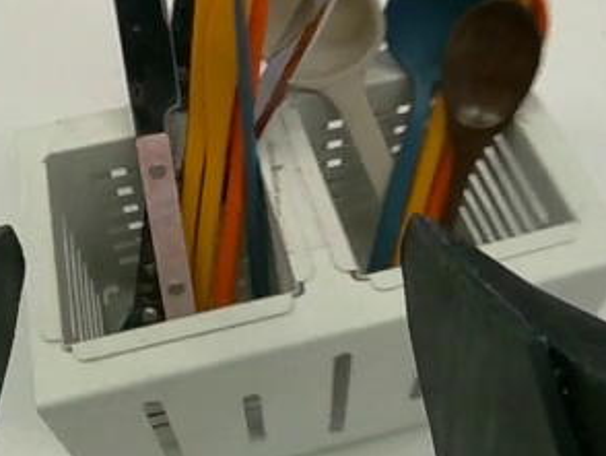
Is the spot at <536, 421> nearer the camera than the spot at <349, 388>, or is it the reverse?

the spot at <536, 421>

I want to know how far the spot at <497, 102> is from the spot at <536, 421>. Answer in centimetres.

21.2cm

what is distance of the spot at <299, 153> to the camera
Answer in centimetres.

28.3cm

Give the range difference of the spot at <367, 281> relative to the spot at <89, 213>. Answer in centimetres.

-5.1cm

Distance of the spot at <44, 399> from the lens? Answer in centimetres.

24.0cm

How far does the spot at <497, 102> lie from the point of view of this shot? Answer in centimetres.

28.6cm

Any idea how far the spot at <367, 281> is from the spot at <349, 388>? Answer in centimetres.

5.1cm

